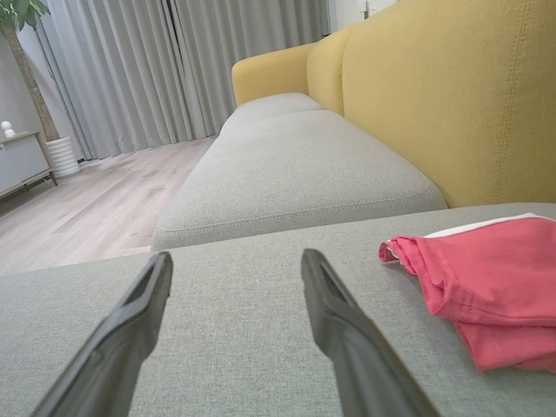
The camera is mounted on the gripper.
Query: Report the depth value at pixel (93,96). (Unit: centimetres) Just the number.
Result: 336.3
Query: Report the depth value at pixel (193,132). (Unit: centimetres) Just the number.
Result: 355.7
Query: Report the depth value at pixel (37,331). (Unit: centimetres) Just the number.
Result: 28.2
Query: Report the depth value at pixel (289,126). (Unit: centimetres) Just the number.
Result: 119.6
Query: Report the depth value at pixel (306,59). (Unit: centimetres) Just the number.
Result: 252.1
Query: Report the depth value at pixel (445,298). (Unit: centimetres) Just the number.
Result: 21.0
